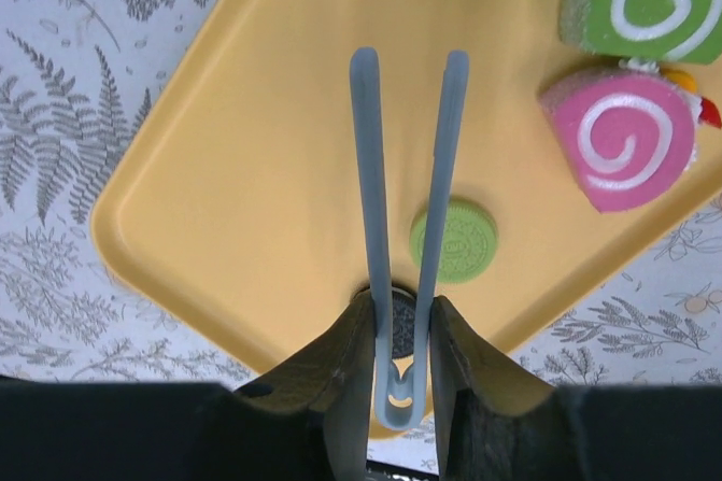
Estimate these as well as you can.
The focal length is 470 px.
Someone sees this photo directly on a screen. Which half, left or right, should they look at to find the pink roll at (621,137)?
Options: left | right
right
If the pink roll at (621,137) were shoved sideways into the green cookie, which side of the pink roll at (621,137) would take the hit, right or left, as the camera sees it?
Options: left | right
left
Suppose the image were accidentally flipped top-to-bottom. On which side of centre would the green roll at (654,13) then be, left or right?
Options: left | right
right
If the image is cropped to the columns between its left edge and the green cookie's center, is the green roll at (654,13)'s center inside the crop?
Options: no | yes
no
